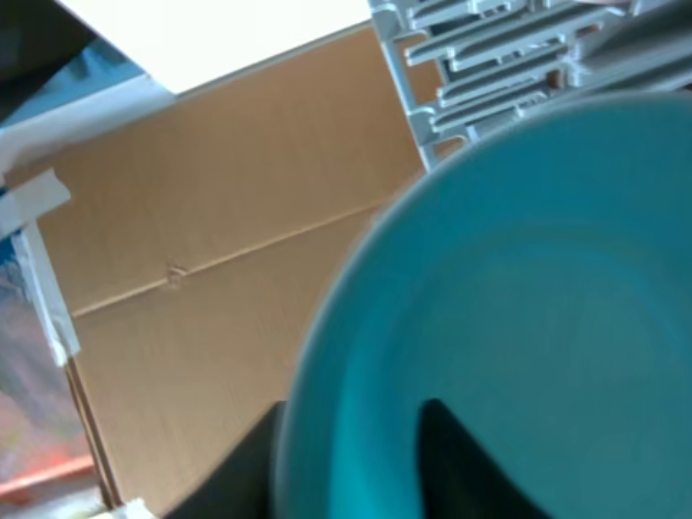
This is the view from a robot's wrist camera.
**Question:** Which object lies further away from the lens, the spot at (169, 366) or the spot at (663, 20)? Return JSON.
**Answer:** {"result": "spot at (169, 366)"}

**Question:** Is distance camera to the spot at (221, 65) smaller than 0.8m? Return JSON.
**Answer:** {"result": true}

**Question:** depth of the spot at (110, 82)
Give it in m. Return JSON.
**Answer:** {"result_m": 0.608}

**Question:** What's the range from the camera to the spot at (176, 127), in m? Return JSON.
**Answer:** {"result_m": 0.600}

**Question:** Roughly how much farther back than the spot at (629, 45) is the spot at (326, 153), in m? Return JSON.
**Answer:** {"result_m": 0.407}

**Question:** Not the pixel distance, the real one: how far is the spot at (110, 82) from the spot at (221, 65), in m? Return JSON.
**Answer:** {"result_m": 0.157}

